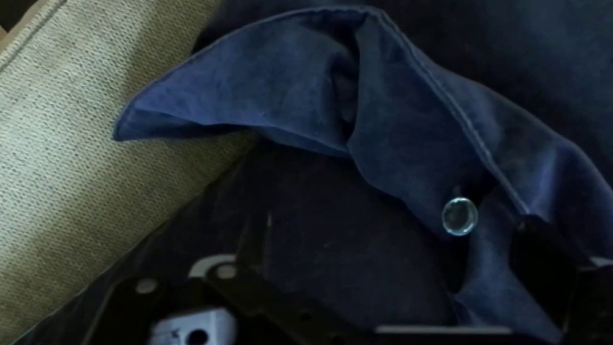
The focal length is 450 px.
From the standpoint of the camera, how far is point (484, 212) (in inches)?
8.34

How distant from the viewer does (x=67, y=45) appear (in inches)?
12.42

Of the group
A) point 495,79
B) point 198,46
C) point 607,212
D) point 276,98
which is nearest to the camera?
point 607,212

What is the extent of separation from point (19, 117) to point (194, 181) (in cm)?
12.7

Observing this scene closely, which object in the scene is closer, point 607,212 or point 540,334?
point 607,212

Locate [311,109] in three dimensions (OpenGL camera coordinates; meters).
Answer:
(0.002, 0.032, -0.232)

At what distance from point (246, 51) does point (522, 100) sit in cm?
13.6

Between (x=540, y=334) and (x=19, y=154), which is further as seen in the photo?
(x=19, y=154)

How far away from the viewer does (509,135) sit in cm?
19.0

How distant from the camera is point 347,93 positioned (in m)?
0.235

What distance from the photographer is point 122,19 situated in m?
0.317

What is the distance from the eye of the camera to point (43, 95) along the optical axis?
1.030 feet

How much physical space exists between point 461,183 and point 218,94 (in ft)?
0.438

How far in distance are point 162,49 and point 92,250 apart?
15.3cm

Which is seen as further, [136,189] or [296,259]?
[136,189]

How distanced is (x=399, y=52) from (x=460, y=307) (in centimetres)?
12.8

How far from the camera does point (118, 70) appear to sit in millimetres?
317

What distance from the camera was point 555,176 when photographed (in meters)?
0.189

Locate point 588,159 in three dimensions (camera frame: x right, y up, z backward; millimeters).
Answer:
(121, 6, -194)

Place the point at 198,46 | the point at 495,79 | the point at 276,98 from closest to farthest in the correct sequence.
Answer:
the point at 495,79
the point at 276,98
the point at 198,46

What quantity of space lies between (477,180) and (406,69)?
0.205 ft

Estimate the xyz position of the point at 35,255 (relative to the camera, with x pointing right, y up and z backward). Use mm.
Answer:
(-193, -59, -318)

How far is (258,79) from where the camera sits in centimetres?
23.5
